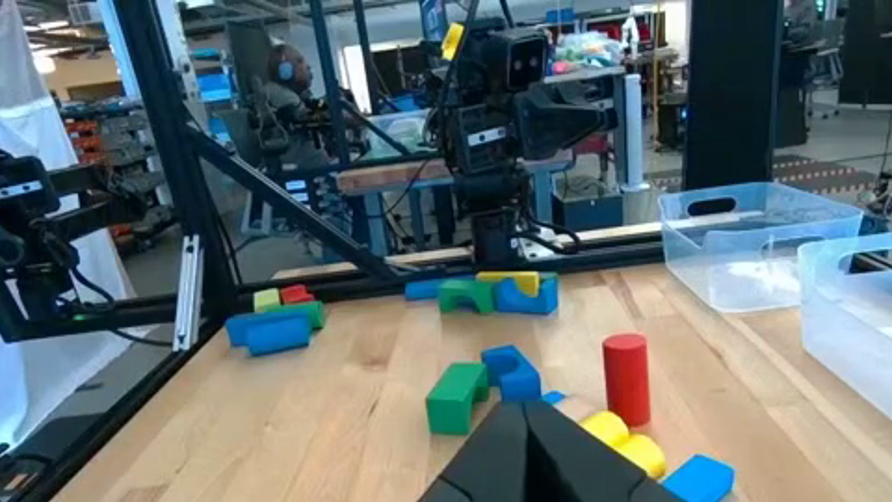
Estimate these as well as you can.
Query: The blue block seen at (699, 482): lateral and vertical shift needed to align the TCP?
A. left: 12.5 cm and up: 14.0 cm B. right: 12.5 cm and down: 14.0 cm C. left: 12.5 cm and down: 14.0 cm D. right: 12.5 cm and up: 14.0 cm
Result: B
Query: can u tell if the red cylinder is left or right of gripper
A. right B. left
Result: A
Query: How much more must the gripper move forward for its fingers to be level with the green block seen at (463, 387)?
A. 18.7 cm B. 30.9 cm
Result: B
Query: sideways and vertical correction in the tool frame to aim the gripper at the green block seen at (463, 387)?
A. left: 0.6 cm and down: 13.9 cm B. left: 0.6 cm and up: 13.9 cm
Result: A
